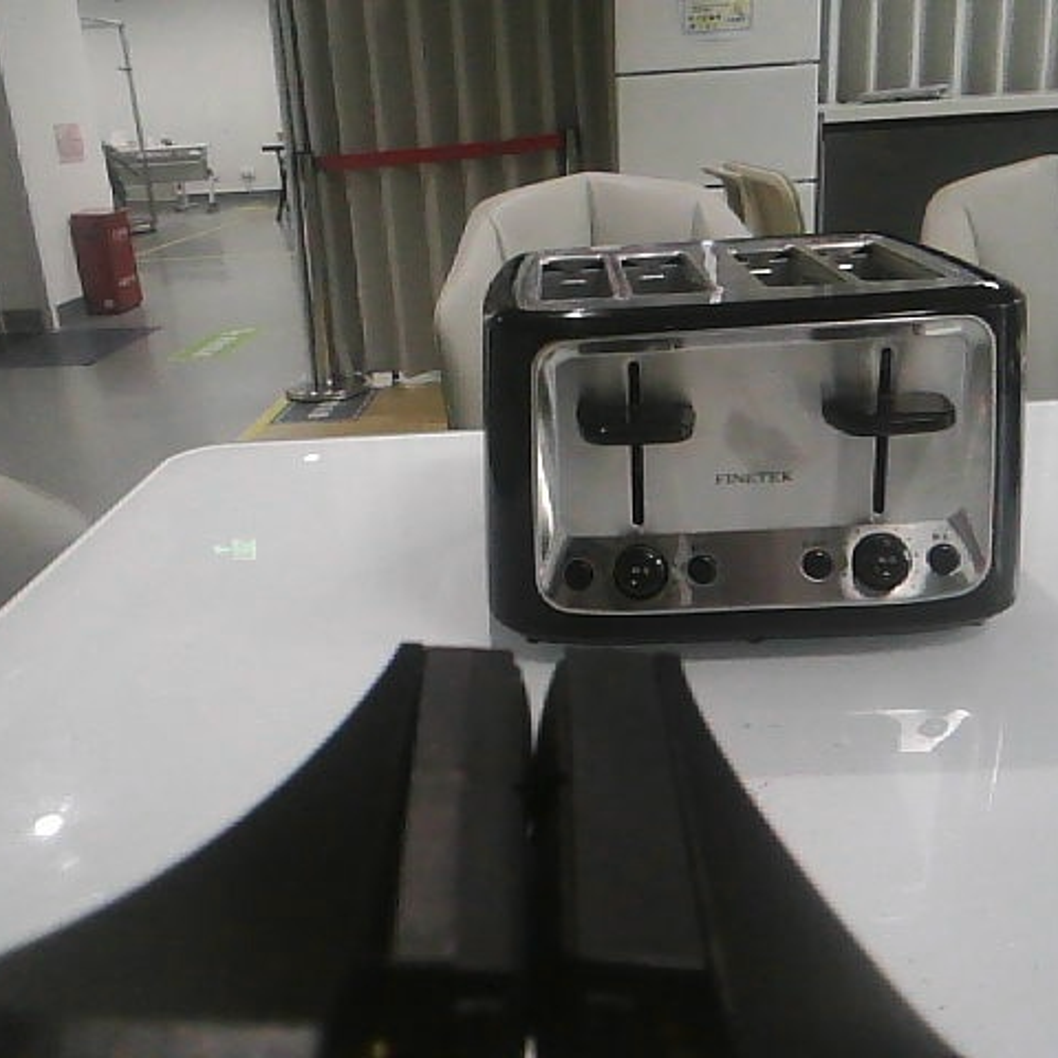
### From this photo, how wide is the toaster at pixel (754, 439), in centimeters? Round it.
25 centimeters

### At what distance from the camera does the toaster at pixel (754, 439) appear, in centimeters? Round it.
51 centimeters

